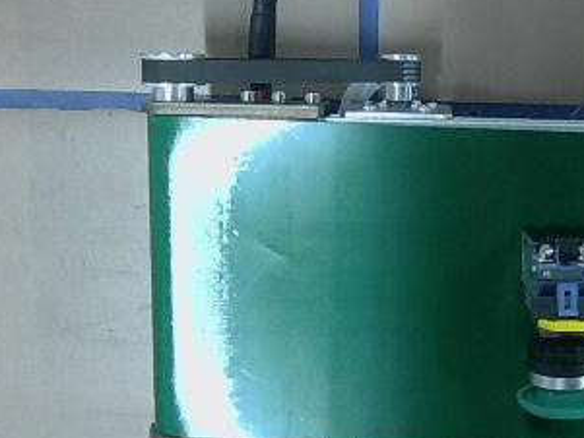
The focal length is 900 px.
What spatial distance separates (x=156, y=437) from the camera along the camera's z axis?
0.433m

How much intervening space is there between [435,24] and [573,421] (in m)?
0.202

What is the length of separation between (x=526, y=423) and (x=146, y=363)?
0.691ft

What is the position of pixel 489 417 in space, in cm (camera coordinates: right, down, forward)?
(8.9, 9.0, 40.2)

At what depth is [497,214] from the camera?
0.384 meters

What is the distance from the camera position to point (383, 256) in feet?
1.299

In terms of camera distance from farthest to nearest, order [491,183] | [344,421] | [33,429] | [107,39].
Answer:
[33,429] → [107,39] → [344,421] → [491,183]

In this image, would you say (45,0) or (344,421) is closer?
(344,421)

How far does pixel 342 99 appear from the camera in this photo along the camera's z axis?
17.80 inches

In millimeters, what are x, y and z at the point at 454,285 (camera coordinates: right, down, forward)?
(72, 30, 393)

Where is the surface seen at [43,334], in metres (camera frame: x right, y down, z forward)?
(-0.132, 0.062, 0.508)

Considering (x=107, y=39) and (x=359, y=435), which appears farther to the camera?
(x=107, y=39)

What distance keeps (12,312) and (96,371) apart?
0.054 metres

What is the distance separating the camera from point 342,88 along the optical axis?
45.1 centimetres

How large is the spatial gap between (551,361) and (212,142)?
17.4 centimetres

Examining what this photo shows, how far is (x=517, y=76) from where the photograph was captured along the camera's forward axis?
442 mm

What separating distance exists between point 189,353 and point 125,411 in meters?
0.113

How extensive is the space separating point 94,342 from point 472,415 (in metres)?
0.214

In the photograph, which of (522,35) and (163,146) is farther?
(522,35)

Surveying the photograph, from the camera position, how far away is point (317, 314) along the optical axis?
405 millimetres

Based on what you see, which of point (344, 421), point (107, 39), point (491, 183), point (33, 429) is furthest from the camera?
point (33, 429)

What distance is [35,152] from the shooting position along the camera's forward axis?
48.7 centimetres

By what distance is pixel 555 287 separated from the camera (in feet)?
1.215
